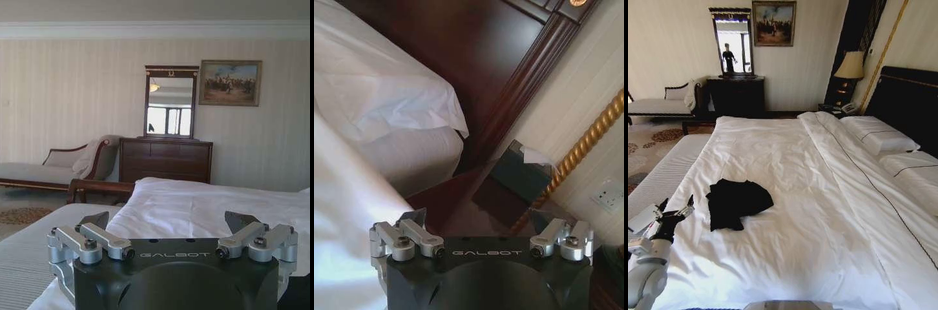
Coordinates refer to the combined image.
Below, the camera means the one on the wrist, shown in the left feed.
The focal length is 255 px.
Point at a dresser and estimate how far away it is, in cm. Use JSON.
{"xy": [166, 159], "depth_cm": 314.0}
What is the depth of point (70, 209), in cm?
151.8
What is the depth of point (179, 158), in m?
3.119
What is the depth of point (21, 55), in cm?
378.8
